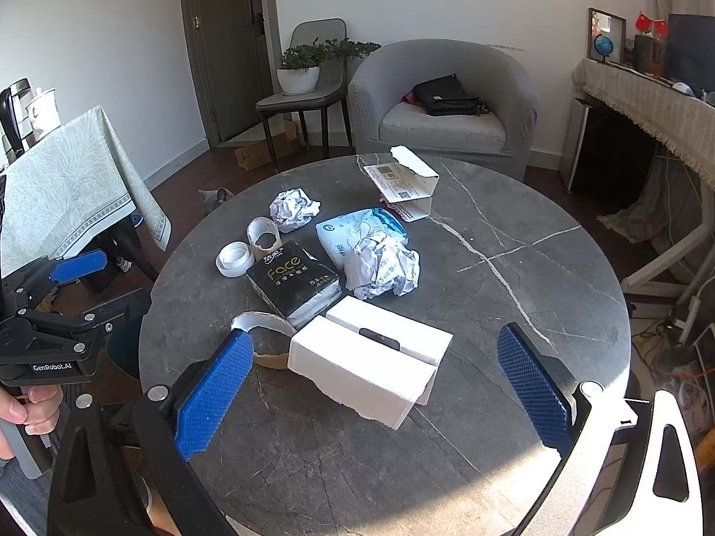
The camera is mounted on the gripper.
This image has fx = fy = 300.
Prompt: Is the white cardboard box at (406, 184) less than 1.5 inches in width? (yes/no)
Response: no

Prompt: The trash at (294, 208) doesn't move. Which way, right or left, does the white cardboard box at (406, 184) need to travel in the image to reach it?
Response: left

